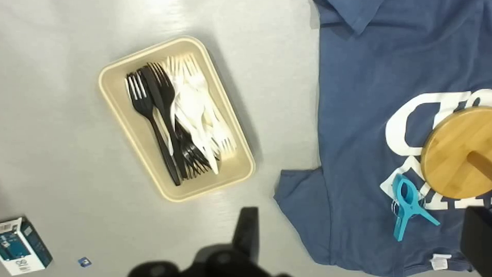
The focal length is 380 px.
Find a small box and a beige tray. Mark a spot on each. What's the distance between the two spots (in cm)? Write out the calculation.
Small box: at (18, 247), depth ~ 64.2 cm
Beige tray: at (236, 165), depth ~ 60.2 cm
Offset across the image ~ 39.9 cm
Depth offset = 64.2 - 60.2 = 4.0 cm
Straight-line distance = sqrt(offset across the image**2 + depth offset**2) = sqrt(39.9**2 + 4.0**2) = 40.1 cm
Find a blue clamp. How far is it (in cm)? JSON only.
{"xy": [408, 206], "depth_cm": 66.8}
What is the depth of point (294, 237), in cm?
70.8
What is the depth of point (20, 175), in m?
0.616
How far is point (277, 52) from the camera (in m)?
0.552
